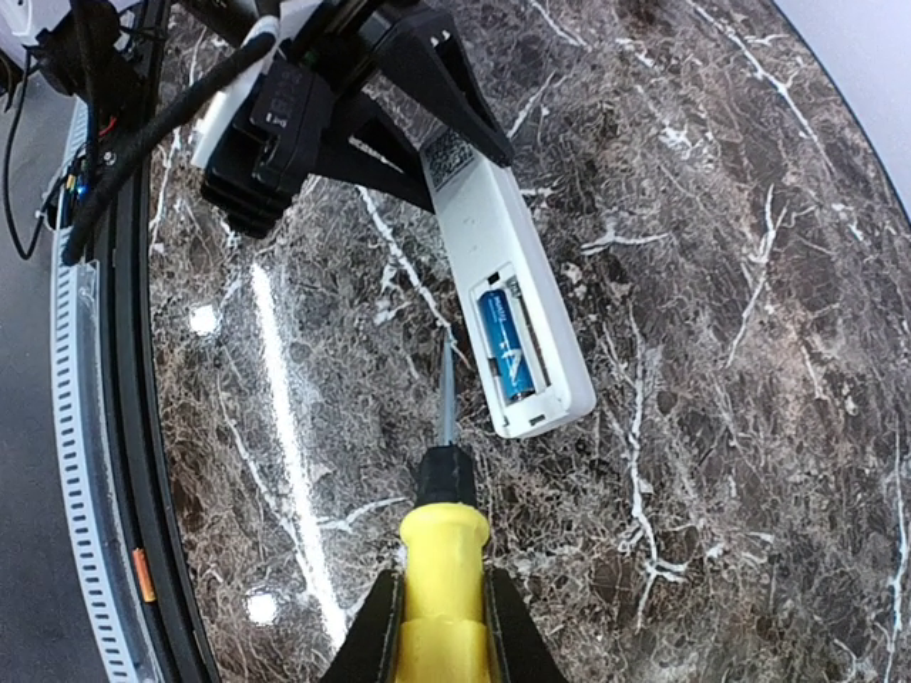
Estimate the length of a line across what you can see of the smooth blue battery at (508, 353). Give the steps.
Real size ≈ 4.4 cm
Endpoints: (490, 290), (522, 398)
Size in pixels = √((522 − 490)² + (398 − 290)²) = 113 px
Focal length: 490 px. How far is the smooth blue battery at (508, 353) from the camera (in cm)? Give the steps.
Depth = focal length × real size ÷ size in pixels = 490 × 4.4 ÷ 113 = 19.1 cm
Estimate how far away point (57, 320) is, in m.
0.36
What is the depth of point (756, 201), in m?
0.33
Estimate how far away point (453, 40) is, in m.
0.19
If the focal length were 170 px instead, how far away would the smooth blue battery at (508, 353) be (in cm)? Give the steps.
Depth = focal length × real size ÷ size in pixels = 170 × 4.4 ÷ 113 = 6.6 cm
